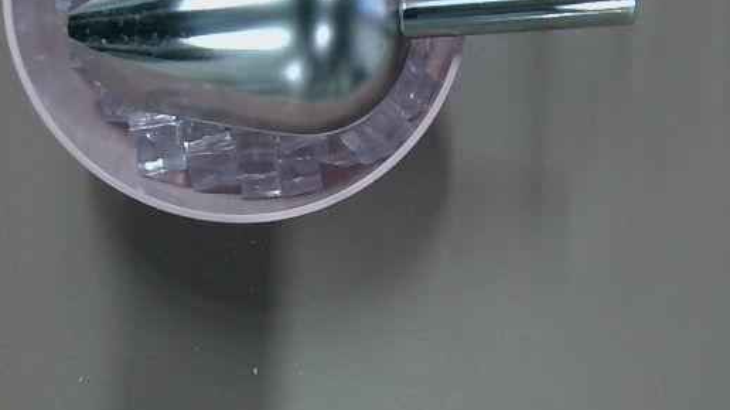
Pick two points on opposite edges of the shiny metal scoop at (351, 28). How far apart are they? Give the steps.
True size ~ 21.8 cm
Edge pixels: (68, 28), (572, 28)
Size in pixels = 572 - 68 = 504 px
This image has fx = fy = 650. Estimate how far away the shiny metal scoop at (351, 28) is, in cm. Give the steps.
Depth = focal length * true size / size in pixels = 650 * 21.8 / 504 = 28.1 cm
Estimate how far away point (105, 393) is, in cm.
37.2
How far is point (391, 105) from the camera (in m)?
0.306
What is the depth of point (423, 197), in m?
0.381
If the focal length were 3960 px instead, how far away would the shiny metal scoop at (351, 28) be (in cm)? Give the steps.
Depth = focal length * true size / size in pixels = 3960 * 21.8 / 504 = 171.3 cm
